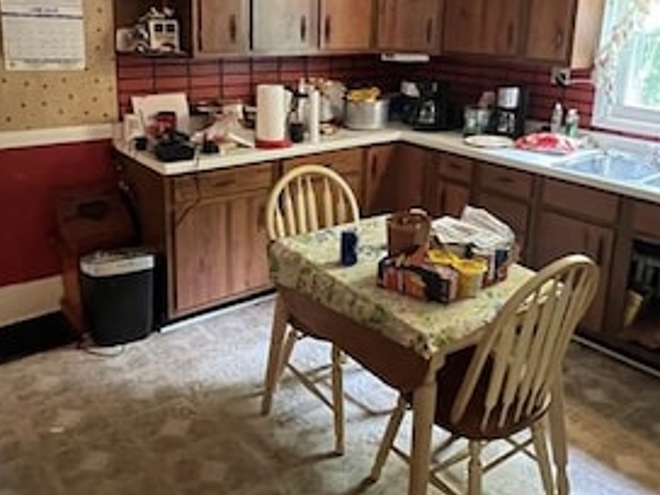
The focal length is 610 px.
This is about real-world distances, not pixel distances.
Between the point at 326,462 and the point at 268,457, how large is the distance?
0.71ft

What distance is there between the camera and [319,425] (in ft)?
8.41

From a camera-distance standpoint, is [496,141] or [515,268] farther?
[496,141]

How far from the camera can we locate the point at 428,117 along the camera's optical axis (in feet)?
12.7

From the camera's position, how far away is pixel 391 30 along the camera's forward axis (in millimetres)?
3792

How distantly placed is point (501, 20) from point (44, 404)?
303 centimetres

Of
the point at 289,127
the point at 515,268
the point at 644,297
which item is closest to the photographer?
the point at 515,268

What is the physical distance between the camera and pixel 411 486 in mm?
1878

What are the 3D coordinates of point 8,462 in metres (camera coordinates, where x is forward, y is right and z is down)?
(2.37, -1.15, 0.75)

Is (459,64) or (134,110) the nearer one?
(134,110)

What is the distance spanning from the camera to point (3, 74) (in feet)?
9.55

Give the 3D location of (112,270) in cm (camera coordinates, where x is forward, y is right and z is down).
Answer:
(294, -100, 8)

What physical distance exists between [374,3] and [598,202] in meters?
1.90

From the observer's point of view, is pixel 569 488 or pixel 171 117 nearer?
pixel 569 488

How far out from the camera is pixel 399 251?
79.0 inches

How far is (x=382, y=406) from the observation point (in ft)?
8.76

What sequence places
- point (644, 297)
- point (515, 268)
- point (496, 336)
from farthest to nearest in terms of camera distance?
point (644, 297)
point (515, 268)
point (496, 336)

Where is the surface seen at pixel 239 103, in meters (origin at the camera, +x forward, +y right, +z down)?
(3.64, -0.54, -0.90)

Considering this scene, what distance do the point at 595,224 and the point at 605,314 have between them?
453 millimetres

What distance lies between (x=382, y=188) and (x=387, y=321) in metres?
2.15

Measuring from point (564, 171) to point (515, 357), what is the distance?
1.56 m

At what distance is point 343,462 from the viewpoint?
2.38m

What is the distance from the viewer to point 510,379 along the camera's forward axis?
1.76 metres
